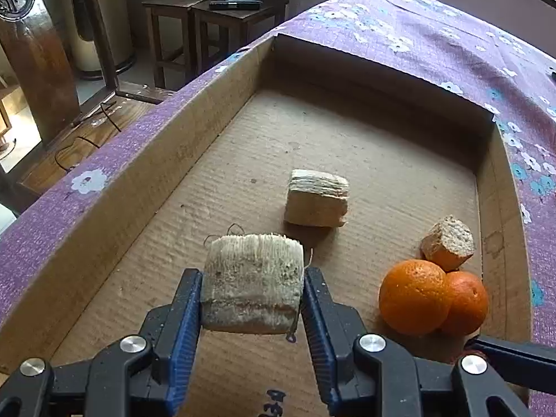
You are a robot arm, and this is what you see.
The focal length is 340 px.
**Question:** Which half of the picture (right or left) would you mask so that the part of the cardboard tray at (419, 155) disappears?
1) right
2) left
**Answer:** 1

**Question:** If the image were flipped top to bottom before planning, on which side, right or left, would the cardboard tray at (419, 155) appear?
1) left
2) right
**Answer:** 2

